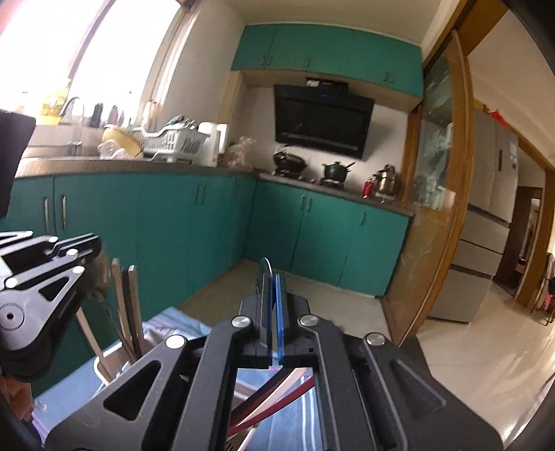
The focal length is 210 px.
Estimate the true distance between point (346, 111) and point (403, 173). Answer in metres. 0.82 m
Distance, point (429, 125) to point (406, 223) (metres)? 0.86 m
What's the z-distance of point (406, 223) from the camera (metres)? 1.44 m
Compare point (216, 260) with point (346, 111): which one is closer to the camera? point (216, 260)
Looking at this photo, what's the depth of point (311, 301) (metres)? 1.46 m
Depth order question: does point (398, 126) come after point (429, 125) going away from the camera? yes
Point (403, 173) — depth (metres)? 1.78 m
